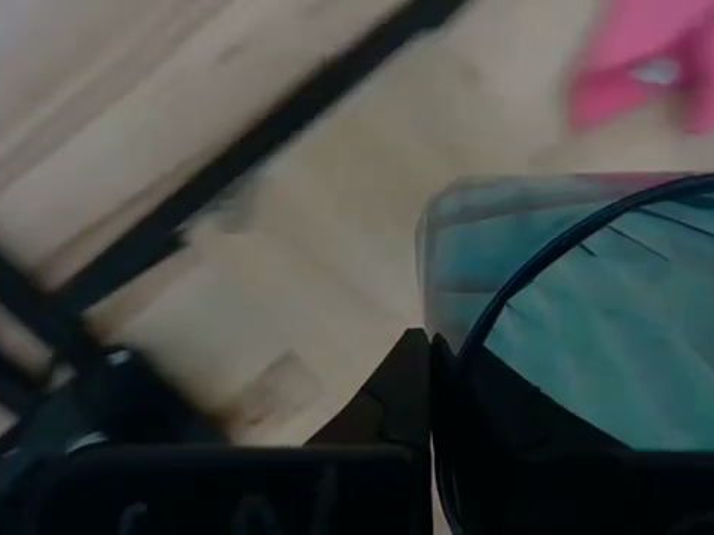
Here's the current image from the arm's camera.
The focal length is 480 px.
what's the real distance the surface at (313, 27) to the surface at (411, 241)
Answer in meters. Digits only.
0.153
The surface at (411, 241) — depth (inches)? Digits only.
12.3
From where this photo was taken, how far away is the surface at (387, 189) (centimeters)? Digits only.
30.3
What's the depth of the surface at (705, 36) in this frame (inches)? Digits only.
12.6
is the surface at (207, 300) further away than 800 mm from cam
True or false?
false
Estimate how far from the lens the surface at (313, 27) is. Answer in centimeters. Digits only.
31.6
